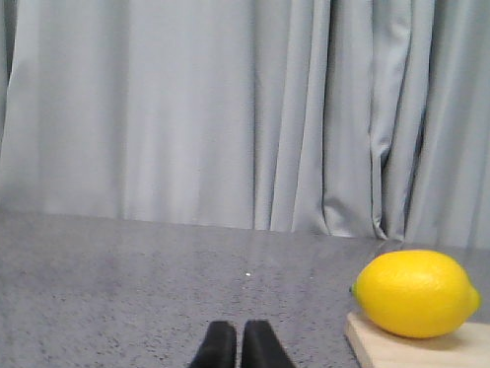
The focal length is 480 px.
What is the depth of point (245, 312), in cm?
44.0
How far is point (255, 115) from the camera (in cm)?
71.4
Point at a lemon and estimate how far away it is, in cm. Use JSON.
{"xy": [415, 293], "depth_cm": 35.0}
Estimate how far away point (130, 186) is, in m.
0.726
